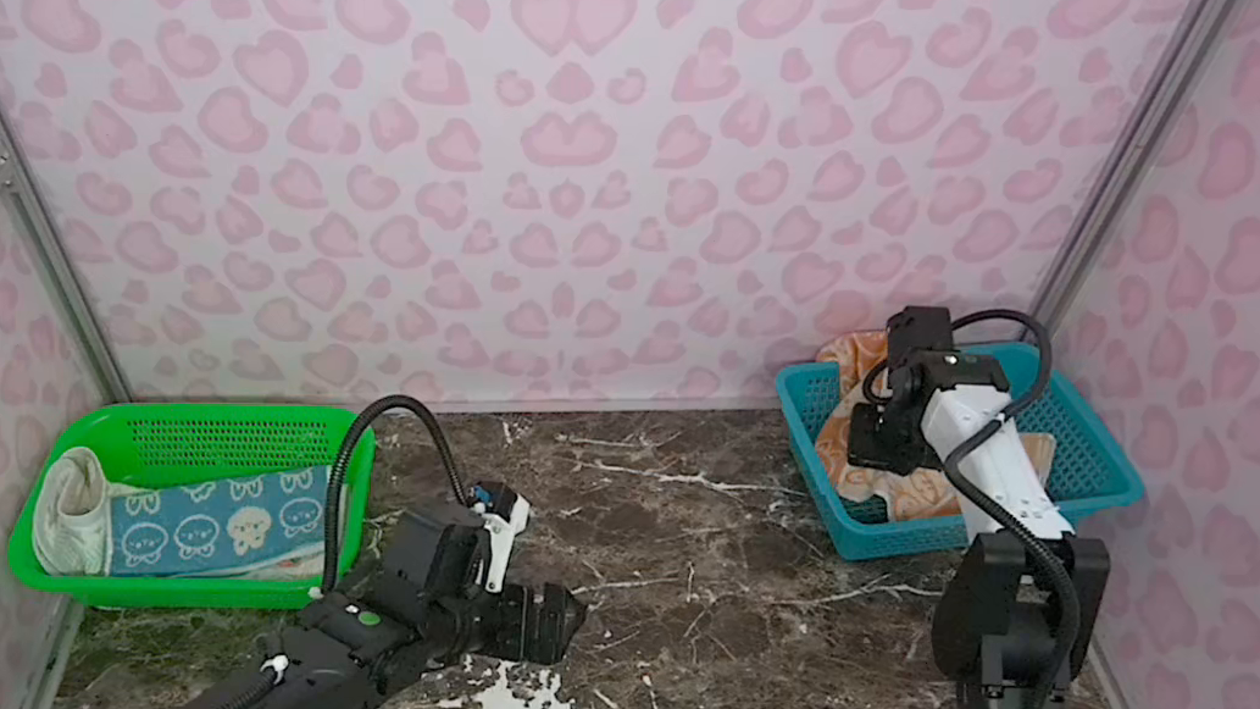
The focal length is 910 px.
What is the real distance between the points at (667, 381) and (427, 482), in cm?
35.7
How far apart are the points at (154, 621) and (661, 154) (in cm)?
76.6
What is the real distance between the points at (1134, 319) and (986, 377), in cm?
34.6
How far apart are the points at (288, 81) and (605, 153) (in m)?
0.339
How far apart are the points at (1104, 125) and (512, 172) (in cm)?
62.9
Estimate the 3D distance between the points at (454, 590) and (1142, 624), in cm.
81.0
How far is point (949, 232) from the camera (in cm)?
106.6
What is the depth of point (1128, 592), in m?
1.034
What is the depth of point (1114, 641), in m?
1.051
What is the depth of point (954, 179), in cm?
101.8
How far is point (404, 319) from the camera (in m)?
1.162
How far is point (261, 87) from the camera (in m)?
0.939
